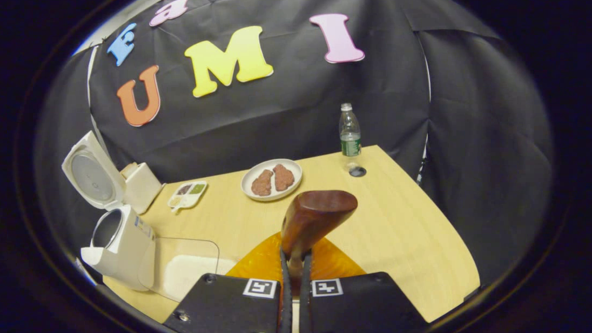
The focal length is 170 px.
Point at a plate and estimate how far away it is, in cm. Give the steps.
Pixel: (290, 165)
Edges: (241, 189), (301, 171)
Size in pixels = sqrt((301 - 241)^2 + (189 - 171)^2) = 63 px
Real size ≈ 20.6 cm
Distance from the camera = focal length * real size / size in pixels = 170 * 20.6 / 63 = 55.6 cm
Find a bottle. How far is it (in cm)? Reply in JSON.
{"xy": [348, 127], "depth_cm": 45.3}
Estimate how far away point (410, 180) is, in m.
0.411
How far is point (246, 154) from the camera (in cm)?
74.8
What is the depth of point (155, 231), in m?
0.413
